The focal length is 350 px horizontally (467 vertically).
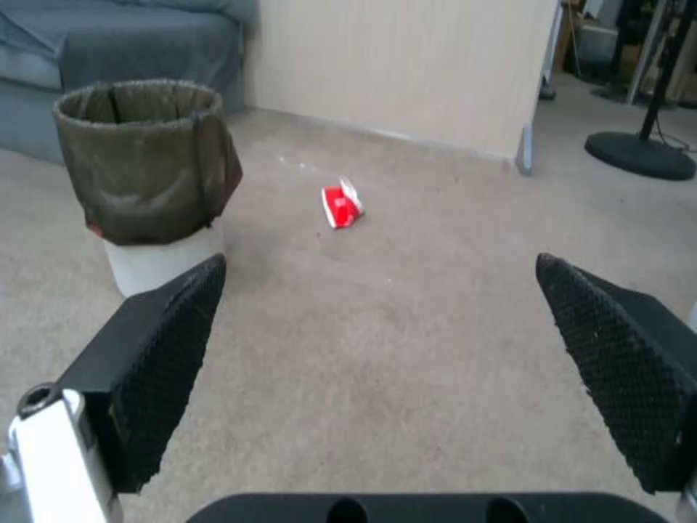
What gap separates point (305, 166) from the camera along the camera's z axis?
3.927ft

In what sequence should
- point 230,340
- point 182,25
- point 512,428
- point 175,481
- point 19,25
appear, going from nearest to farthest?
point 175,481 → point 512,428 → point 230,340 → point 19,25 → point 182,25

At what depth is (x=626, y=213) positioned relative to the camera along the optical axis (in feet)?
3.663

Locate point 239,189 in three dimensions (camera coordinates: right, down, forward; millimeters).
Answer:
(-320, -157, 1029)

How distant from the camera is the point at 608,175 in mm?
1382

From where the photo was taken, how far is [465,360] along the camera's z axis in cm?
59.7

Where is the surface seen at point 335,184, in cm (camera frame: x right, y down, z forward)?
(-4.4, -18.1, 110.6)

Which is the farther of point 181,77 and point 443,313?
point 181,77

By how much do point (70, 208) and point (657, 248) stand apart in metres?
1.547

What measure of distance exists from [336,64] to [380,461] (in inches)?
53.08

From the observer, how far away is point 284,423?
483 mm

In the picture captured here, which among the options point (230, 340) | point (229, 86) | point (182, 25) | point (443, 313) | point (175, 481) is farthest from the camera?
point (229, 86)

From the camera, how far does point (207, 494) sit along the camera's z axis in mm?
410

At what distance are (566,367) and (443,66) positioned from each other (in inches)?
41.75

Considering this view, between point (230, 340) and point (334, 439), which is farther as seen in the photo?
point (230, 340)

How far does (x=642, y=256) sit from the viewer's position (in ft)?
2.993

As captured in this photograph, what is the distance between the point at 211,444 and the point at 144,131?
341 millimetres

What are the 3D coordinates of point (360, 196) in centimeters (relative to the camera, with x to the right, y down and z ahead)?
(3.4, -14.4, 105.4)

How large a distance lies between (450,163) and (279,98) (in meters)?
0.841

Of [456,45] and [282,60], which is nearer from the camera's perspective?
[456,45]

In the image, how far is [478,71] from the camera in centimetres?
135.6

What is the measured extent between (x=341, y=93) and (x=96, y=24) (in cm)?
88.9

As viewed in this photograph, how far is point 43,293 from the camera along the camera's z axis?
64.0 cm
